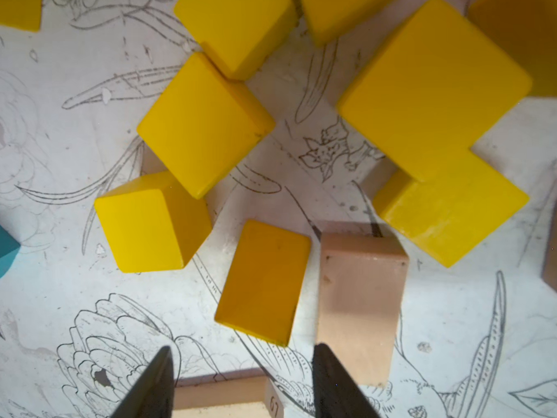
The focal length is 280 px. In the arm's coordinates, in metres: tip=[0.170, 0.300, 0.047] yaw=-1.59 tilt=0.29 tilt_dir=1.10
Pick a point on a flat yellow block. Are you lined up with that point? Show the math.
Flat yellow block: at (263, 281)
Spot straight below the gripper: (252, 336)
Offset right in the image ~ 0.002 m
Offset up in the image ~ 0.016 m
Image right, in the arm's axes = (cos(yaw), sin(yaw)) = (cos(-1.59), sin(-1.59)) = (-0.019, -1.000)
Image up, in the arm's axes = (-sin(yaw), cos(yaw)) = (1.000, -0.019)
Move = offset right * image right + offset up * image up = 0.002 * (-0.019, -1.000) + 0.016 * (1.000, -0.019) = (0.016, -0.002) m
Goal = tip + move = (0.170, 0.300) + (0.016, -0.002) = (0.186, 0.298) m
Distance to move = sqrt(0.016**2 + (-0.002)**2) = 0.016 m
Lined up (within 0.02 m)? 0.016 < 0.02, so yes
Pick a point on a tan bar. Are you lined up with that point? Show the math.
Tan bar: at (222, 407)
Spot straight below the gripper: (252, 336)
Offset right in the image ~ -0.018 m
Offset up in the image ~ -0.062 m
Image right, in the arm's axes = (cos(yaw), sin(yaw)) = (cos(-1.59), sin(-1.59)) = (-0.019, -1.000)
Image up, in the arm's axes = (-sin(yaw), cos(yaw)) = (1.000, -0.019)
Move = offset right * image right + offset up * image up = -0.018 * (-0.019, -1.000) + (-0.062) * (1.000, -0.019) = (-0.062, 0.019) m
Goal = tip + move = (0.170, 0.300) + (-0.062, 0.019) = (0.108, 0.319) m
Distance to move = sqrt((-0.062)**2 + 0.019**2) = 0.065 m
Lined up (within 0.02 m)? 0.065 >= 0.02, so no
